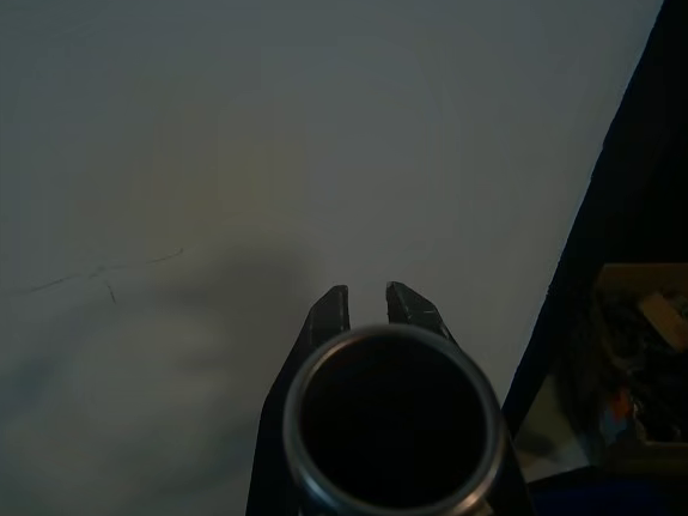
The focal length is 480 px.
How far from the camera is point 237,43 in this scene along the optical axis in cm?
18.1

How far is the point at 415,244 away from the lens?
28.2cm

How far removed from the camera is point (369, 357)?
6.7cm

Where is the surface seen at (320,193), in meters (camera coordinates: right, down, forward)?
(-0.012, -0.033, 0.244)

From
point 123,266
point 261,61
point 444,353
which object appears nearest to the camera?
point 444,353

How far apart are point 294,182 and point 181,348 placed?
0.145 meters

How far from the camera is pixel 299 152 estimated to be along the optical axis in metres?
0.224

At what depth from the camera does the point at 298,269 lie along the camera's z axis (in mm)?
277

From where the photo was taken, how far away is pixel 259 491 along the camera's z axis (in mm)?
65

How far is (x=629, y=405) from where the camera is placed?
71.3 cm

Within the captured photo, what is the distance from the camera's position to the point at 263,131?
0.693 feet

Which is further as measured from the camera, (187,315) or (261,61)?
(187,315)

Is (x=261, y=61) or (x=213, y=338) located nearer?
(x=261, y=61)

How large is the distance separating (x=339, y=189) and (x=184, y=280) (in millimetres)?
103

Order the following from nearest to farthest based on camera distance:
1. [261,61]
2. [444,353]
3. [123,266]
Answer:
[444,353] → [261,61] → [123,266]

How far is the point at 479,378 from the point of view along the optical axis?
2.43 inches

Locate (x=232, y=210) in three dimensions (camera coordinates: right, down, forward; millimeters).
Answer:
(-56, -24, 240)

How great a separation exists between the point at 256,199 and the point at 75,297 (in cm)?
11.8

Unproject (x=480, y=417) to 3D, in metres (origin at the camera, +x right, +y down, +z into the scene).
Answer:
(0.017, 0.020, 0.061)

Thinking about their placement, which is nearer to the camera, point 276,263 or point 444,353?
point 444,353

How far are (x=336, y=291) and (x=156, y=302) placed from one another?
20.7 cm

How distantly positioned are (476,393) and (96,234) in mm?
223

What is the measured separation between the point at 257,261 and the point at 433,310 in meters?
0.194
